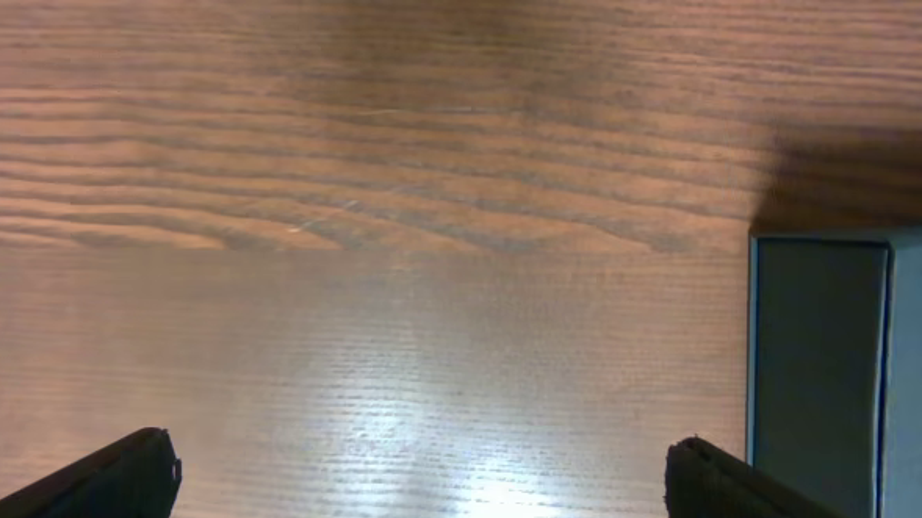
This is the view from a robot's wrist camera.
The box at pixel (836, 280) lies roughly 7.9 inches from the fingertips.
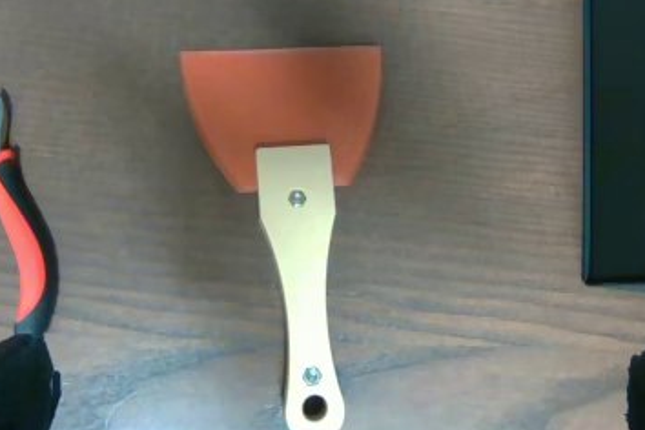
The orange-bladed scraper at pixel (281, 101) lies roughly 7.7 inches from the fingertips.
